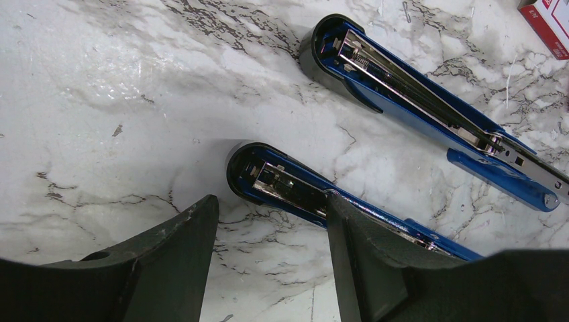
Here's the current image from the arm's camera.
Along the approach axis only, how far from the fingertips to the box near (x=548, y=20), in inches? Around 5.0 in to go.
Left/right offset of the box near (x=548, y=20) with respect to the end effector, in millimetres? My estimate is 195 mm to the right.
